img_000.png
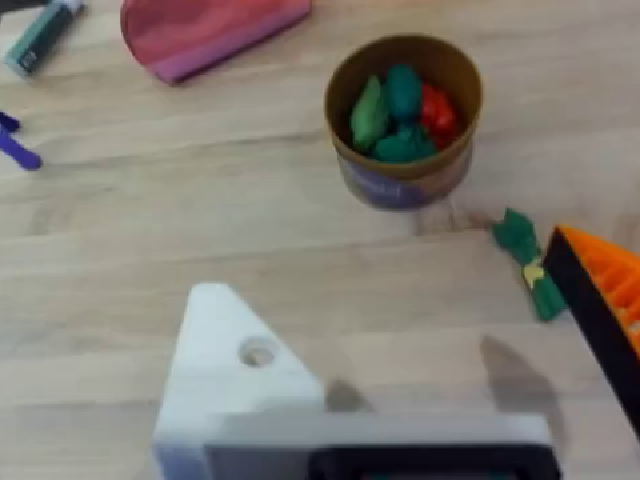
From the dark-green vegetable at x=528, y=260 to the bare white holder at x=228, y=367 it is 16 inches.
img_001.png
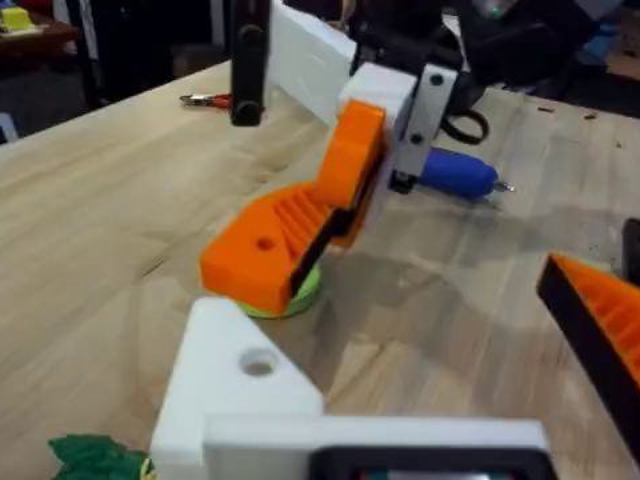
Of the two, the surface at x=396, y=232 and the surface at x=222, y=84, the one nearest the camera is the surface at x=396, y=232.
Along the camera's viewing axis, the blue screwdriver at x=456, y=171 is 22 inches out.
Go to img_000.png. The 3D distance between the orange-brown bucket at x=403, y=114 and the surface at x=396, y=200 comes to 3 inches.
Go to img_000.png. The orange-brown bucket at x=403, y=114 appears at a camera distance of 19 inches.
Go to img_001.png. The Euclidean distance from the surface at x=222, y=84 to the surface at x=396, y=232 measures 19 inches.
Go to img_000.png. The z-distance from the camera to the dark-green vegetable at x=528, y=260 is 18 inches.
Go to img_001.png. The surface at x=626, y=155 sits 28 inches from the camera.
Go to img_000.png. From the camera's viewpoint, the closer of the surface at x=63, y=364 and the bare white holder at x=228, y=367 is the bare white holder at x=228, y=367.
